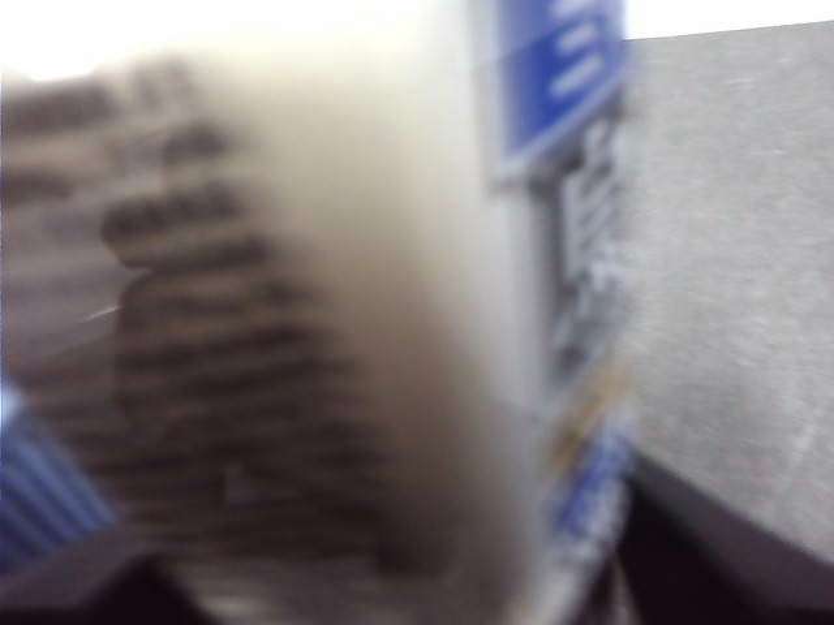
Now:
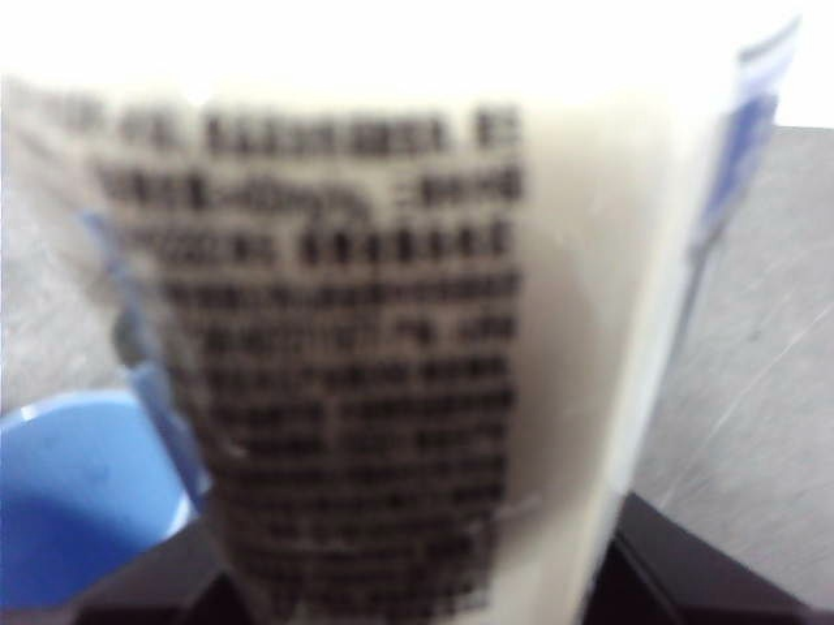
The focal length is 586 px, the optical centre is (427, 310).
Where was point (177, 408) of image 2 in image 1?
moved
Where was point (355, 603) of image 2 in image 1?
moved
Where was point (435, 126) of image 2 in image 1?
moved
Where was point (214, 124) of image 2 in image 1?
out of view
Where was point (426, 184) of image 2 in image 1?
moved
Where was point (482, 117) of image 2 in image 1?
moved
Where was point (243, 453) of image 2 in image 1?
moved
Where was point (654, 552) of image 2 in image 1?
on the gripper
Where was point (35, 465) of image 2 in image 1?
out of view
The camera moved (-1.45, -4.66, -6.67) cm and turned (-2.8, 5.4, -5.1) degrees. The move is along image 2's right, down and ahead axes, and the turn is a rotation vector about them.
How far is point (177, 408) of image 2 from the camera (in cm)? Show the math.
Match in image 1: it moved, so can't triangulate
Depth ≈ 4.9 cm
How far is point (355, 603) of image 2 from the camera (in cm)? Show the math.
Match in image 1: it moved, so can't triangulate
Depth ≈ 5.0 cm
